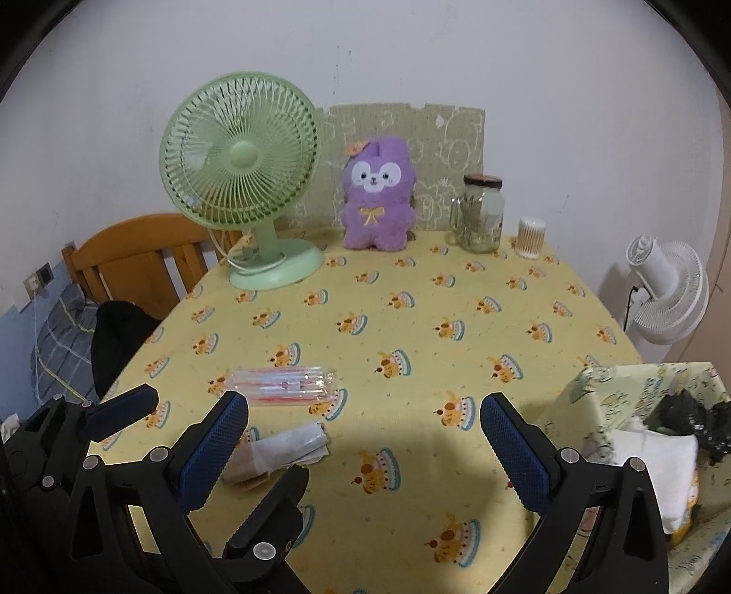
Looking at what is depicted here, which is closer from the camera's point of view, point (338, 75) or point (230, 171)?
point (230, 171)

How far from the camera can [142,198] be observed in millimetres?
562

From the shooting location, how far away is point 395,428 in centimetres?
22.2

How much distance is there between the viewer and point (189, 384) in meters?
0.27

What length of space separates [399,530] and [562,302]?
1.236 ft

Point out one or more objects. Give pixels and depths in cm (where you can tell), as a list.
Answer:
- fabric basket (594, 392): 11.2 cm
- white floor fan (662, 292)
- cotton swab tub (530, 238): 44.9 cm
- glass jar (480, 214)
- green desk fan (241, 178): 28.9 cm
- wooden chair (133, 260): 65.9 cm

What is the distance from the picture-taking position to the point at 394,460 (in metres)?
0.20

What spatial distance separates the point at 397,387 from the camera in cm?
25.9

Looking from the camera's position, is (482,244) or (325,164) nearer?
(482,244)

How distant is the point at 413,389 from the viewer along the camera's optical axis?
0.25 meters

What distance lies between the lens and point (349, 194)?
487 mm

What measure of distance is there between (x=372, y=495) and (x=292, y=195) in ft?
1.21

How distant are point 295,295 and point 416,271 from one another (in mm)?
191

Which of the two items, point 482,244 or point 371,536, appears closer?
point 371,536

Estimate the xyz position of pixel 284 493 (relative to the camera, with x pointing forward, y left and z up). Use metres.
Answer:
(0.084, 0.028, -0.064)

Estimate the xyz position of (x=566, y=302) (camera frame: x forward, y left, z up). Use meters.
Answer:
(0.346, -0.308, 0.018)

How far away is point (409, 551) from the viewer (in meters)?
0.14

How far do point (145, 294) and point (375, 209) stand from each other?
2.618 feet
